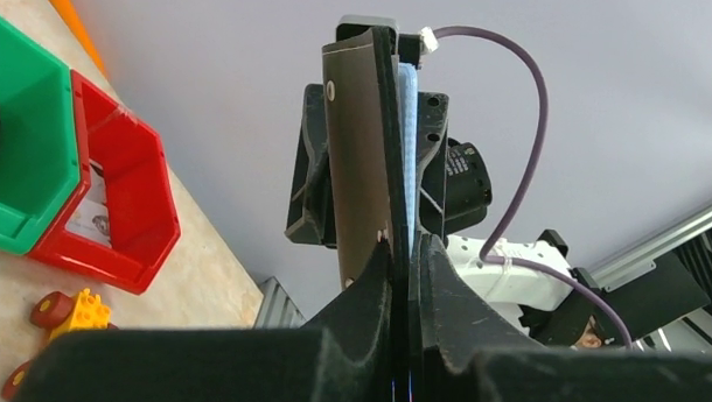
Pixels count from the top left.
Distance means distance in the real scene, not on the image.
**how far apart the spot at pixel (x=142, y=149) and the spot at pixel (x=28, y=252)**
0.189 metres

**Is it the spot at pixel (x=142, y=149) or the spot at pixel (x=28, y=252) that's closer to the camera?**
the spot at pixel (x=28, y=252)

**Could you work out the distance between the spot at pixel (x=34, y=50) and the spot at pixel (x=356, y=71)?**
0.435 metres

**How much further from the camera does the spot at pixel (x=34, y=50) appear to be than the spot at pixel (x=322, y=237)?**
0.187 metres

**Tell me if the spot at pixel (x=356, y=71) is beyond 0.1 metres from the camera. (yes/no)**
yes

